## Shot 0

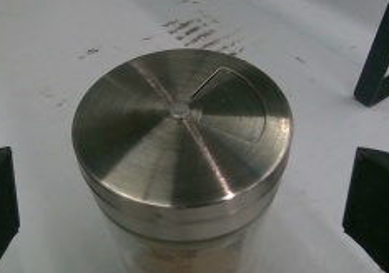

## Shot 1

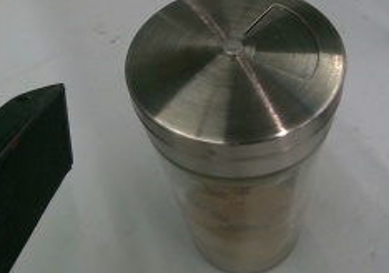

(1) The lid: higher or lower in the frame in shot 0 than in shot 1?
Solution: lower
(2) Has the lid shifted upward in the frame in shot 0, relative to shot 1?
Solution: no
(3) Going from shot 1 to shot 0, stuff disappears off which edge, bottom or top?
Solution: bottom
